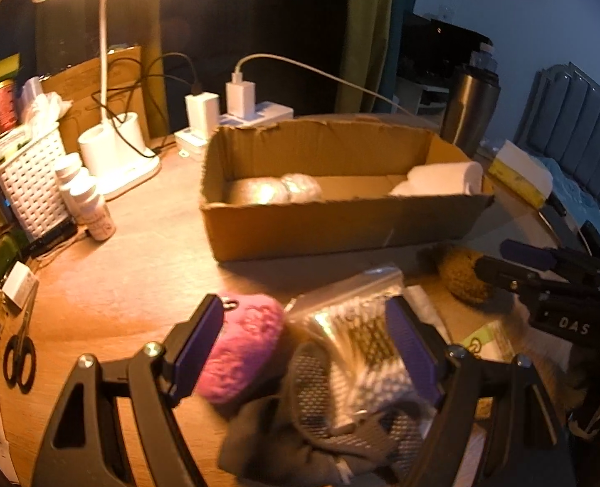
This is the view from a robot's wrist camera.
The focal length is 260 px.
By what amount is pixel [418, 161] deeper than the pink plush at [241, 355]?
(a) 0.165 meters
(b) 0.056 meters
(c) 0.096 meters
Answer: a
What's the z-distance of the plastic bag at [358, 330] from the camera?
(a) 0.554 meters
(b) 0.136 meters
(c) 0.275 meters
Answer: b
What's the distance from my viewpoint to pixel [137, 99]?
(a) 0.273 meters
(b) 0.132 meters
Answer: a
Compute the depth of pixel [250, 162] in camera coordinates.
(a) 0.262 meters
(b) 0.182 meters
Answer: a
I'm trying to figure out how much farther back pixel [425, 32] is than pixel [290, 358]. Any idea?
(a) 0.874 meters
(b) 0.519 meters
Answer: a
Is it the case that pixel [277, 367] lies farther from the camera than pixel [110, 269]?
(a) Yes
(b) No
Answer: b
